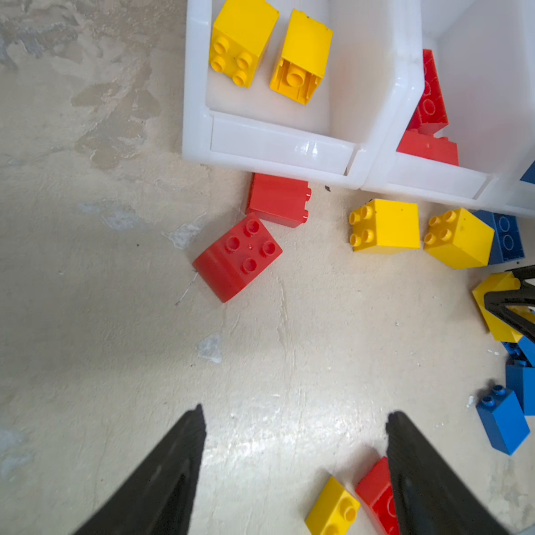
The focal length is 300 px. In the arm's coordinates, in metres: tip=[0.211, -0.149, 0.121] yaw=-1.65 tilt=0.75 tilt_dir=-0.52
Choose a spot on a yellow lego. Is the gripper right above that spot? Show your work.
Yellow lego: pixel (301, 67)
Going straight down, the gripper lands at: (239, 377)
Gap right in the image ≈ 0.027 m
Gap up in the image ≈ 0.190 m
Image right, in the arm's axes = (cos(yaw), sin(yaw)) = (cos(-1.65), sin(-1.65)) = (-0.079, -0.997)
Image up, in the arm's axes = (-sin(yaw), cos(yaw)) = (0.997, -0.079)
Move = gap right × image right + gap up × image up = 0.027 × (-0.079, -0.997) + 0.190 × (0.997, -0.079) = (0.187, -0.042) m
Target = tip + move = (0.211, -0.149) + (0.187, -0.042) = (0.398, -0.191) m
Distance to move = √(0.187² + (-0.042)²) = 0.192 m
Lined up (within 0.02 m)? 0.192 ≥ 0.02, so no
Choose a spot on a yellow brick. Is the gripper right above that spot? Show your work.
Yellow brick: pixel (384, 221)
Going straight down, the gripper lands at: (239, 377)
Gap right in the image ≈ 0.092 m
Gap up in the image ≈ 0.098 m
Image right, in the arm's axes = (cos(yaw), sin(yaw)) = (cos(-1.65), sin(-1.65)) = (-0.079, -0.997)
Image up, in the arm's axes = (-sin(yaw), cos(yaw)) = (0.997, -0.079)
Move = gap right × image right + gap up × image up = 0.092 × (-0.079, -0.997) + 0.098 × (0.997, -0.079) = (0.090, -0.099) m
Target = tip + move = (0.211, -0.149) + (0.090, -0.099) = (0.301, -0.248) m
Distance to move = √(0.090² + (-0.099)²) = 0.134 m
Lined up (within 0.02 m)? 0.134 ≥ 0.02, so no
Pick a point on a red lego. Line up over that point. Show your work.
Red lego: pixel (229, 264)
Going straight down, the gripper lands at: (239, 377)
Gap right in the image ≈ -0.012 m
Gap up in the image ≈ 0.064 m
Image right, in the arm's axes = (cos(yaw), sin(yaw)) = (cos(-1.65), sin(-1.65)) = (-0.079, -0.997)
Image up, in the arm's axes = (-sin(yaw), cos(yaw)) = (0.997, -0.079)
Move = gap right × image right + gap up × image up = -0.012 × (-0.079, -0.997) + 0.064 × (0.997, -0.079) = (0.065, 0.007) m
Target = tip + move = (0.211, -0.149) + (0.065, 0.007) = (0.276, -0.142) m
Distance to move = √(0.065² + 0.007²) = 0.065 m
Lined up before moving (within 0.02 m)? 0.065 ≥ 0.02, so no
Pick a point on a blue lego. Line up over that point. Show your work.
Blue lego: pixel (500, 411)
Going straight down, the gripper lands at: (239, 377)
Gap right in the image ≈ 0.213 m
Gap up in the image ≈ -0.035 m
Image right, in the arm's axes = (cos(yaw), sin(yaw)) = (cos(-1.65), sin(-1.65)) = (-0.079, -0.997)
Image up, in the arm's axes = (-sin(yaw), cos(yaw)) = (0.997, -0.079)
Move = gap right × image right + gap up × image up = 0.213 × (-0.079, -0.997) + (-0.035) × (0.997, -0.079) = (-0.052, -0.210) m
Target = tip + move = (0.211, -0.149) + (-0.052, -0.210) = (0.159, -0.359) m
Distance to move = √((-0.052)² + (-0.210)²) = 0.216 m
Lined up before moving (within 0.02 m)? 0.216 ≥ 0.02, so no
